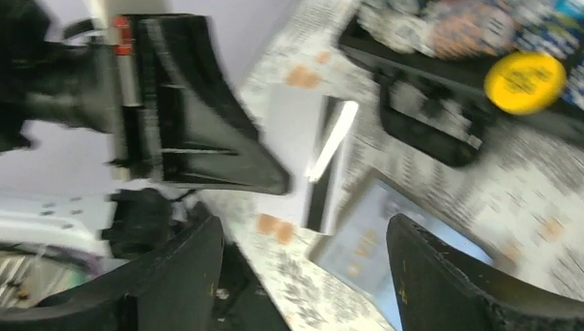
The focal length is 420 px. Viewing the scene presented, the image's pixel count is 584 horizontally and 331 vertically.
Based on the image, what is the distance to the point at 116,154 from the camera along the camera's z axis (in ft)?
0.828

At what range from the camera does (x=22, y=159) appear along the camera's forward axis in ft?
2.350

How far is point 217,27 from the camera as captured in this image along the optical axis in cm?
76.2

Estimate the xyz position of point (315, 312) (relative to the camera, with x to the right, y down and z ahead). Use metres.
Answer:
(0.024, 0.151, 0.428)

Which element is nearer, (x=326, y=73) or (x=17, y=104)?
(x=17, y=104)

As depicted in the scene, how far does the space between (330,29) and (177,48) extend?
426 millimetres

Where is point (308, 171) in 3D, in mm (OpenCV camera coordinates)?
(10, 4, 247)

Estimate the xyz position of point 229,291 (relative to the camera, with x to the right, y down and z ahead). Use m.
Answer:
(-0.079, 0.159, 0.528)

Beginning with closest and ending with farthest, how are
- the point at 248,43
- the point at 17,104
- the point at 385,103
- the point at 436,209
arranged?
the point at 17,104 < the point at 436,209 < the point at 385,103 < the point at 248,43

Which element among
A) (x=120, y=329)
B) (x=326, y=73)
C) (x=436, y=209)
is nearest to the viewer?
(x=120, y=329)

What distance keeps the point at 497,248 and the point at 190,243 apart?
11.54 inches

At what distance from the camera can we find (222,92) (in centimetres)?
25.8

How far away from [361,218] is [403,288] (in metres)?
0.315

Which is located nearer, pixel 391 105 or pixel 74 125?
pixel 74 125

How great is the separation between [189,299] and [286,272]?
0.386 meters

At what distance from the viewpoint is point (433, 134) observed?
0.386m

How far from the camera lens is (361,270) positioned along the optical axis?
0.404 metres

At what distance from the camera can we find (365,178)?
455mm

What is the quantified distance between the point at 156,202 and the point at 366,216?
258 mm

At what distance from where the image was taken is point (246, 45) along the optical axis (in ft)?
2.635

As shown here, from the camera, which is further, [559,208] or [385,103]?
[385,103]

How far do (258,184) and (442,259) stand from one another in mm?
170

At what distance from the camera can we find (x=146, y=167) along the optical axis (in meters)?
0.261
